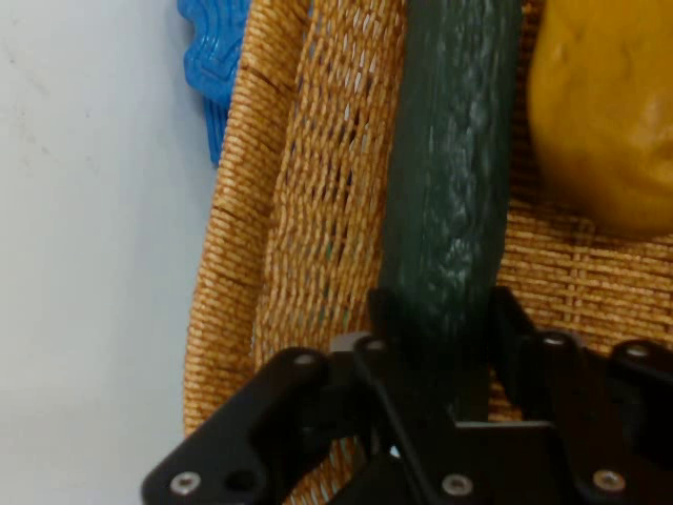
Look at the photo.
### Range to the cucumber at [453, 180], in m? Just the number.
0.177

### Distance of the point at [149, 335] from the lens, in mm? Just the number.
367

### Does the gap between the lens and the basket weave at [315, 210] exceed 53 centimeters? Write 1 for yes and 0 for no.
0

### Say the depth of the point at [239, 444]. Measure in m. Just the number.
0.114

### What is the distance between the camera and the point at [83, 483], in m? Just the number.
0.312

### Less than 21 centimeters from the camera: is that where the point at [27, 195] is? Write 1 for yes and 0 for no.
0

